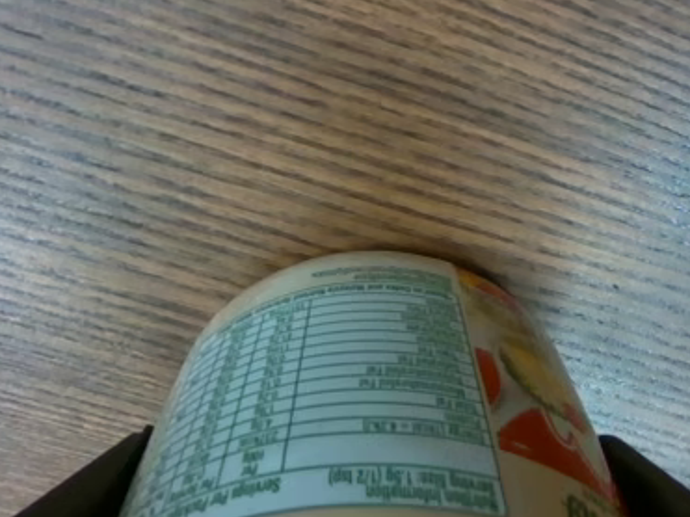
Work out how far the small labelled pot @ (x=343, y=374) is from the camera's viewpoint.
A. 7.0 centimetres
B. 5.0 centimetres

A.

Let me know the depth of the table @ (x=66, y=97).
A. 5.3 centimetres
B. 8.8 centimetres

B.

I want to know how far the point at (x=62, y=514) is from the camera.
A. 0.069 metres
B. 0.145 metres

A.

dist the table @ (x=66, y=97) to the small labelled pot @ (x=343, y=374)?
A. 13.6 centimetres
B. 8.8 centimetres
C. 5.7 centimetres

C.

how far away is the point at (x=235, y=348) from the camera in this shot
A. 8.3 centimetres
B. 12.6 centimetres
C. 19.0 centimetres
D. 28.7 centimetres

A.

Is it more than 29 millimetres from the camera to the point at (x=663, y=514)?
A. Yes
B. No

A.

